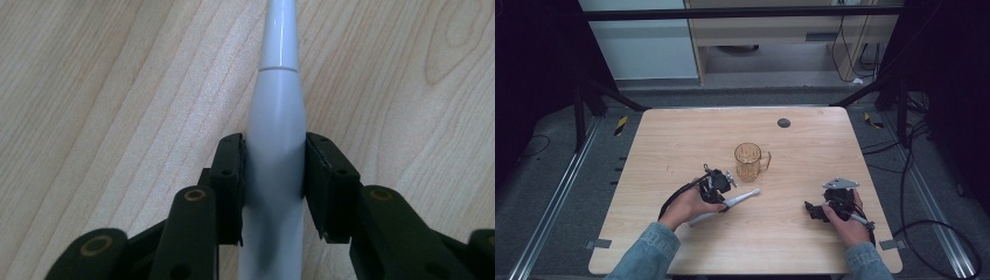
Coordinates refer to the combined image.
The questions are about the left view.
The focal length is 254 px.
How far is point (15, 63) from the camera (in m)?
0.11
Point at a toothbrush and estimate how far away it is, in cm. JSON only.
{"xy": [276, 145], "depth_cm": 8.7}
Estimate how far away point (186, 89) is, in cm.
11.2
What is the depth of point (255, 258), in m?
0.09
